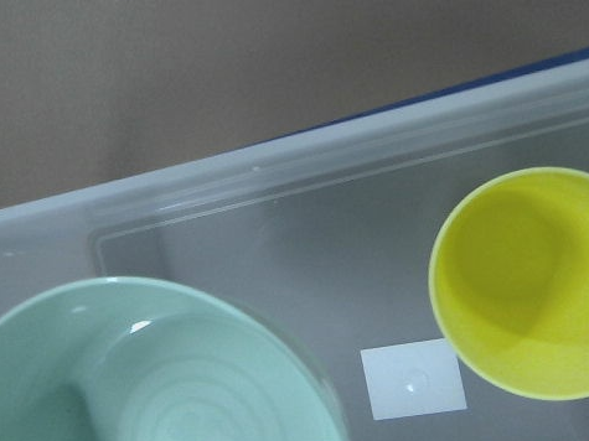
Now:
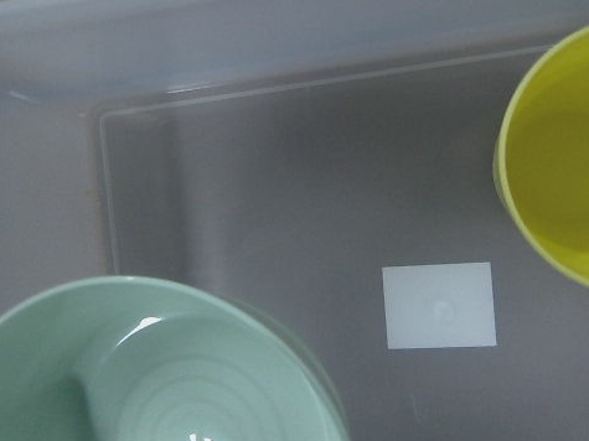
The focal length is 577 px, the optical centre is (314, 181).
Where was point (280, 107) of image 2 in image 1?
[256, 217]
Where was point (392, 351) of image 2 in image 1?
[377, 421]
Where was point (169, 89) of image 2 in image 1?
[156, 210]
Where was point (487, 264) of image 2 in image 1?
[451, 339]
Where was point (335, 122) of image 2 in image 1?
[306, 226]
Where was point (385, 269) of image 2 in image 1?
[363, 351]
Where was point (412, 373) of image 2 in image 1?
[397, 439]
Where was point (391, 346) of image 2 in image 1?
[375, 417]
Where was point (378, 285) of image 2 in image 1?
[359, 366]
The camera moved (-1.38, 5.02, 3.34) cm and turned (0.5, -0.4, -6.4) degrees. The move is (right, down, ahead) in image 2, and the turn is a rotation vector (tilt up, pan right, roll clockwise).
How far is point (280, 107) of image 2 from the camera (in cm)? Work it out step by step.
In image 1: (256, 217)
Lens distortion: small
With the camera's turn undone = (256, 217) rotated by (-0.5, 0.4, 6.4) degrees = (256, 216)
Parallax in y = 216 - 107 = 109 px
Pixels from centre = 216 - 181 = 35 px
Depth = (focal length · move down - pixels from centre · move ahead) / parallax = (577 · 5.02 - 35 · 3.34) / 109 = (2896.54 - 116.9) / 109 = 2779.64 / 109 = 25.5 cm
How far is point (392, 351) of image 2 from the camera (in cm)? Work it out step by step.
In image 1: (377, 421)
Lens distortion: small
With the camera's turn undone = (377, 421) rotated by (-0.5, 0.4, 6.4) degrees = (354, 433)
Parallax in y = 433 - 351 = 82 px
Pixels from centre = 433 - 181 = 252 px
Depth = (focal length · move down - pixels from centre · move ahead) / parallax = (577 · 5.02 - 252 · 3.34) / 82 = (2896.54 - 841.68) / 82 = 2054.86 / 82 = 25.1 cm
